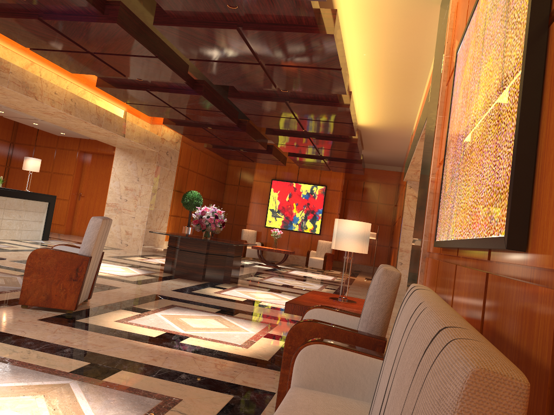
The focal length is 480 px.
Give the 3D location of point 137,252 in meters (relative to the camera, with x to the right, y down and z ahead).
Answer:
(-3.65, 1.67, 12.53)

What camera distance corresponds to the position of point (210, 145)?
14.7m

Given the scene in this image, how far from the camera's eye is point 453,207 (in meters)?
2.73

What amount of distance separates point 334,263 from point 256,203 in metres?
4.04

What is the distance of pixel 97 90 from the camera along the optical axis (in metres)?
10.7

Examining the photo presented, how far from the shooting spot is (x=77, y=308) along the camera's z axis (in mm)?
4912

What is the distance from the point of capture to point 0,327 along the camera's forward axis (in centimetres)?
385

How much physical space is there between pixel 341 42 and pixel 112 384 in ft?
15.0

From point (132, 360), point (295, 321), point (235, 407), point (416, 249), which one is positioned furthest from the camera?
point (295, 321)

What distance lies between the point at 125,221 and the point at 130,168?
1.48 m

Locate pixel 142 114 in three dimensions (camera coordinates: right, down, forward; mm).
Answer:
(-3575, -1964, 12697)

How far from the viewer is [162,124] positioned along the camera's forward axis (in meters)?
13.2

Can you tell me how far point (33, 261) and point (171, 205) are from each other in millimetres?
10535

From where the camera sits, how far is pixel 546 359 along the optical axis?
118 centimetres

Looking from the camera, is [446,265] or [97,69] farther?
[97,69]

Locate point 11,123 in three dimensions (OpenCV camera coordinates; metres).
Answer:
(-8.62, -2.11, 15.54)

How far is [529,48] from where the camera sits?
4.94 feet

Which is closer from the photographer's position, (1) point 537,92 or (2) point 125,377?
(1) point 537,92

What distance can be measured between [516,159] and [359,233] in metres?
2.83

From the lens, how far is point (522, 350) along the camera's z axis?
4.51 ft

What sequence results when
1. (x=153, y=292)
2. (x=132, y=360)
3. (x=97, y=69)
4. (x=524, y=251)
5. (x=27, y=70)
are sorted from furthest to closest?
(x=27, y=70) → (x=97, y=69) → (x=153, y=292) → (x=132, y=360) → (x=524, y=251)

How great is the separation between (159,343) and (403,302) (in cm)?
265
